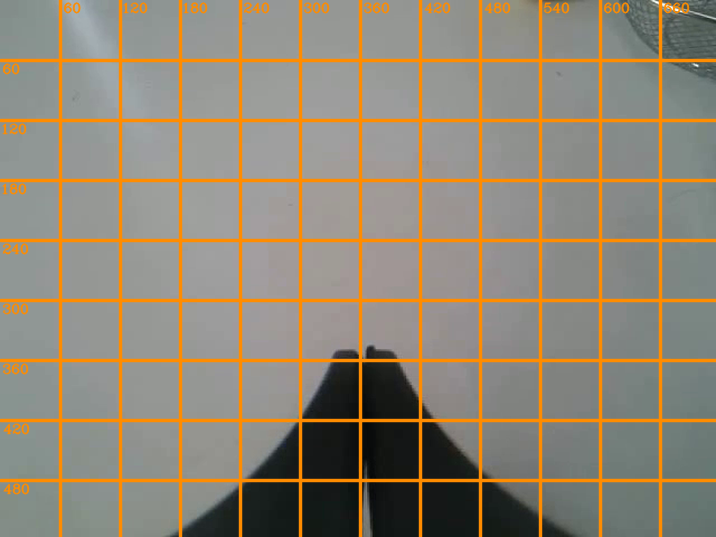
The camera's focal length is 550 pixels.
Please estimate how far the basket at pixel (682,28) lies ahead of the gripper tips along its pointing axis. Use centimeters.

About 27 centimetres.

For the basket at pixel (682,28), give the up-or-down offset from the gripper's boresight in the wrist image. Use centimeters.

The basket at pixel (682,28) is 8 centimetres up.

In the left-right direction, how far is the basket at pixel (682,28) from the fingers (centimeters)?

That's 20 centimetres to the right.

